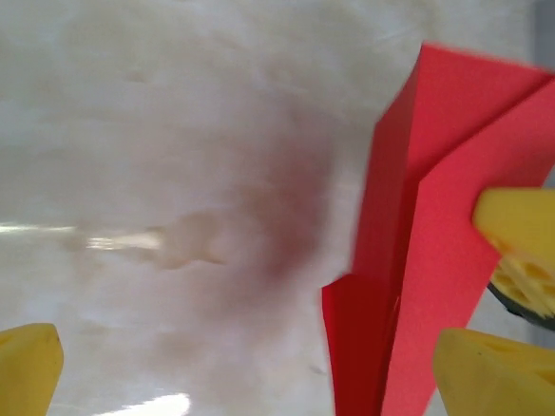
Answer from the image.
In the wrist camera image, what side-to-side and up-down translation aligns the tool tip with the matte red paper sheet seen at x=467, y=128?
A: left: 3.1 in; down: 1.5 in B: right: 3.1 in; up: 1.5 in C: right: 3.1 in; down: 1.5 in D: left: 3.1 in; up: 1.5 in
Answer: B: right: 3.1 in; up: 1.5 in
fingertips to the matte red paper sheet, forward component along the tool axis only?
A: 2.5 in B: 1.2 in
Answer: A: 2.5 in
